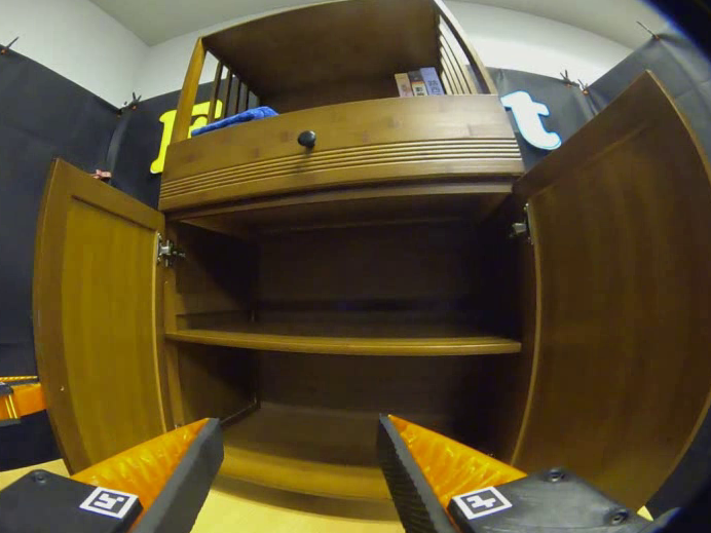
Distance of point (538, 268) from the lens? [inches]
Around 13.1 in.
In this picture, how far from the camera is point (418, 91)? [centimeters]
About 65.2 cm from the camera.
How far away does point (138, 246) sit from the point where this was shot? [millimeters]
It's 438 mm away.
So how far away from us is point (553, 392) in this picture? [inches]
About 11.0 in from the camera.
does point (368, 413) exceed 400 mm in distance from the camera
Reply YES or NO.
YES
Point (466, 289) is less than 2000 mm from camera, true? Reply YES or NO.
YES
